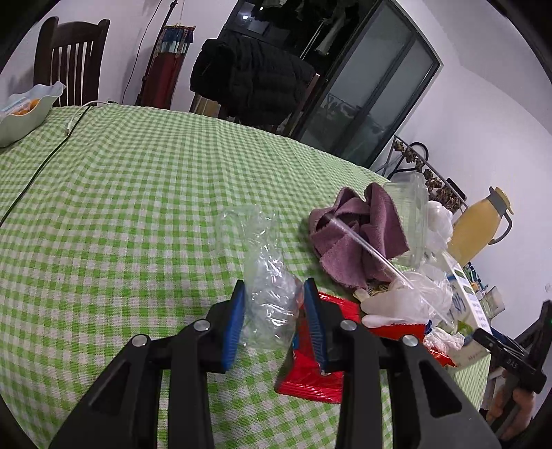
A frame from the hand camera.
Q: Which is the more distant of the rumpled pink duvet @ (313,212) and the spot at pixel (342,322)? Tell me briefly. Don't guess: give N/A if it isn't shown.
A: N/A
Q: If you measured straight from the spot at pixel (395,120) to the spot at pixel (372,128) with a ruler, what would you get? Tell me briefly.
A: Around 39.8 cm.
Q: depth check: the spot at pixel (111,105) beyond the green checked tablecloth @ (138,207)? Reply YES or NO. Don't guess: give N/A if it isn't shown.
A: YES
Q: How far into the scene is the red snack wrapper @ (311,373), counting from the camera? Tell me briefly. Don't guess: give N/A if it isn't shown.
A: The camera is 12.9 cm from the red snack wrapper @ (311,373).
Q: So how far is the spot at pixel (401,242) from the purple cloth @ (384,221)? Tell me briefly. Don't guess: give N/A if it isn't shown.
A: Looks like 3.2 cm.
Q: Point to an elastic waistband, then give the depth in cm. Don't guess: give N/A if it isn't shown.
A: N/A
